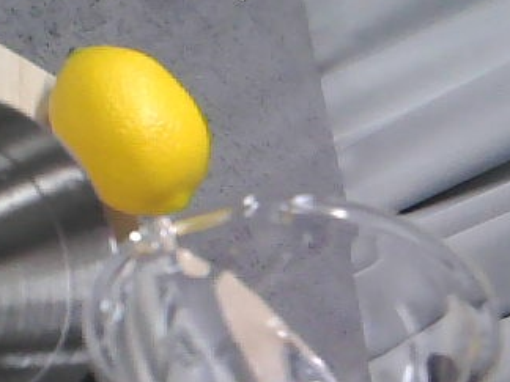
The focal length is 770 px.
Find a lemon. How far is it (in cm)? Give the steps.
Location: (134, 128)
Endpoints: (79, 51), (185, 204)
Span in the image = sqrt((185 - 79)^2 + (204 - 51)^2) = 186 px
True span: about 8.5 cm
Distance = focal length * true span / span in the image = 770 * 8.5 / 186 = 35.2 cm
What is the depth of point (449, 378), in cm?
10.6
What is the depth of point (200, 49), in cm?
58.5
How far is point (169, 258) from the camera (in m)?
0.103
